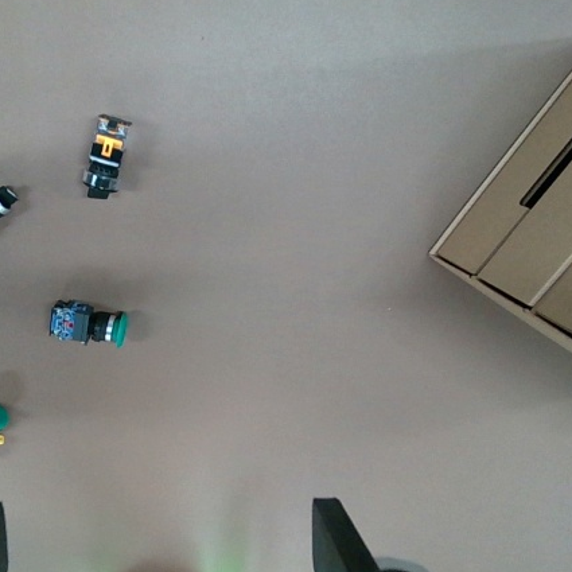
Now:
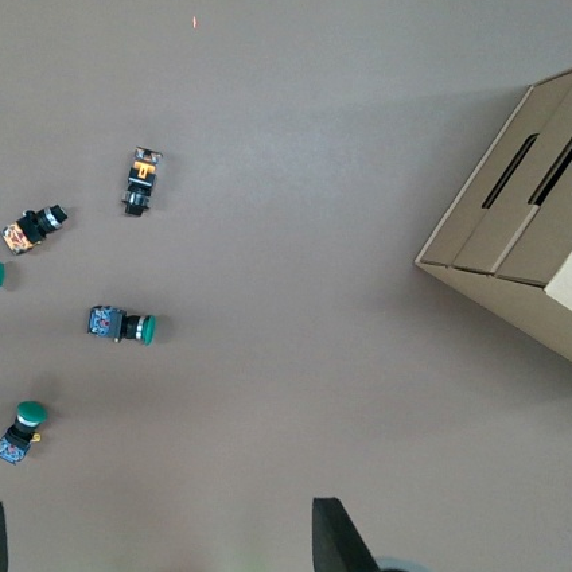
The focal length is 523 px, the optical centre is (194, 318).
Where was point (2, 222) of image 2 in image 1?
out of view
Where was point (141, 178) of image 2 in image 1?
[106, 156]
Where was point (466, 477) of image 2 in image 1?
[459, 472]
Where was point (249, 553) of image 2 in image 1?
[231, 543]
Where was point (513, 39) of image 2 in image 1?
out of view
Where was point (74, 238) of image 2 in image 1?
[27, 223]
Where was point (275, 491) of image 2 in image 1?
[259, 487]
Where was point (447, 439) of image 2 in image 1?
[444, 437]
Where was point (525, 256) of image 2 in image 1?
out of view
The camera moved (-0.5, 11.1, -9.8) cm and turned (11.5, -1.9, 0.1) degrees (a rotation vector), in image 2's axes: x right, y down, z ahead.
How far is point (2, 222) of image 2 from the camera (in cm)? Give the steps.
In image 1: out of view, so can't triangulate
Depth ≈ 64.3 cm
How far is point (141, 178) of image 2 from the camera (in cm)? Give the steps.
In image 1: (106, 156)
Lens distortion: small
With the camera's turn undone = (106, 156) rotated by (-11.5, 1.9, -0.1) degrees = (127, 266)
Disparity in y = 266 − 178 = 88 px
Pixels from centre = 266 − 318 = -52 px
Depth = (focal length × move down − pixels from centre × move ahead) / disparity = (523 × 11.1 − (-52) × (-9.8)) / 88 = (5805.3 − 509.6) / 88 = 5295.7 / 88 = 60.2 cm
